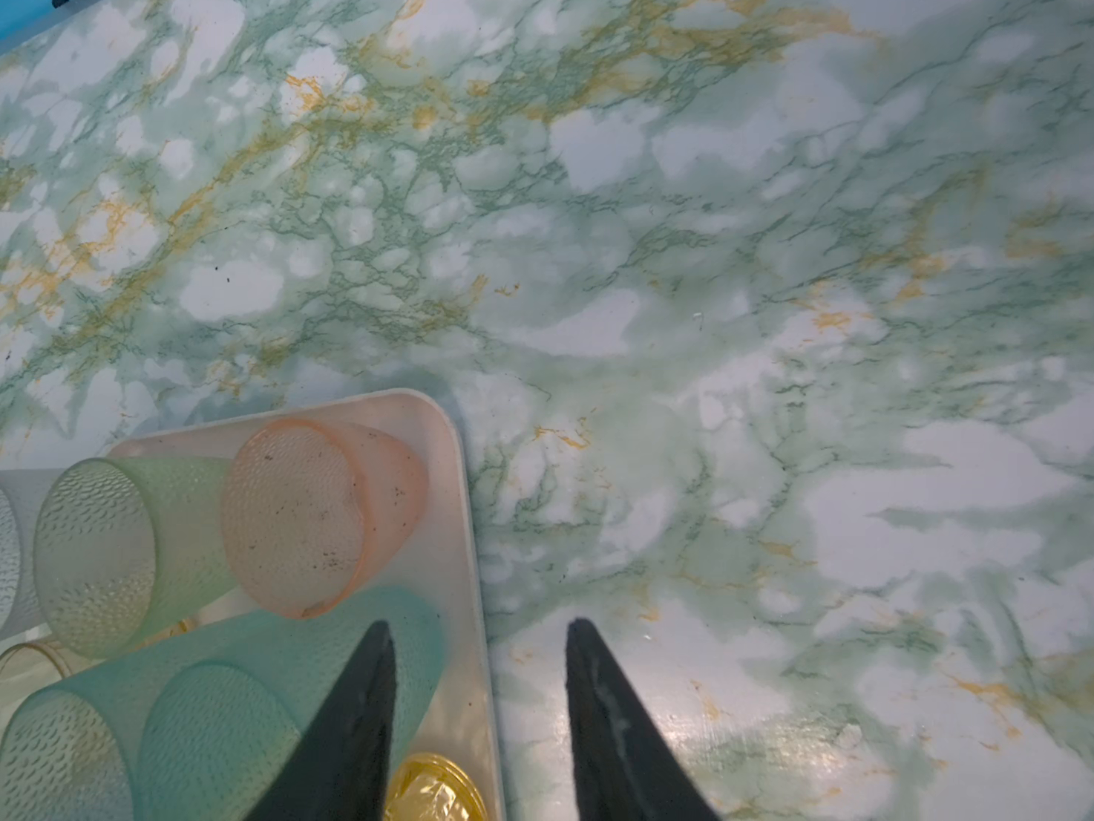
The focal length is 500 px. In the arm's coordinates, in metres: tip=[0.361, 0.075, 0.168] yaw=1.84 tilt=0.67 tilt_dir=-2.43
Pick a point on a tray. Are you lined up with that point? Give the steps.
Tray: pixel (435, 563)
Going straight down, the gripper lands at: (576, 514)
Offset right in the image ≈ -0.074 m
Offset up in the image ≈ -0.026 m
Image right, in the arm's axes = (cos(yaw), sin(yaw)) = (cos(1.84), sin(1.84)) = (-0.266, 0.964)
Image up, in the arm's axes = (-sin(yaw), cos(yaw)) = (-0.964, -0.266)
Move = offset right * image right + offset up * image up = -0.074 * (-0.266, 0.964) + (-0.026) * (-0.964, -0.266) = (0.045, -0.064) m
New position = tip + move = (0.361, 0.075) + (0.045, -0.064) = (0.406, 0.011) m
Length of the move = sqrt(0.045^2 + (-0.064)^2) = 0.078 m
Lined up (within 0.02 m)? 0.078 >= 0.02, so no
